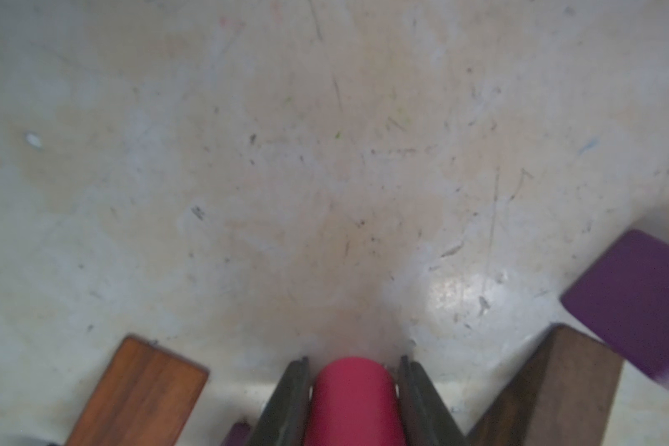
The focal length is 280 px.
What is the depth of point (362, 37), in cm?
6.6
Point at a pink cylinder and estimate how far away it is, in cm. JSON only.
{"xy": [354, 415], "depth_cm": 7.3}
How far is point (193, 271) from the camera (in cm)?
8.2
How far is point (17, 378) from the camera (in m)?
0.093
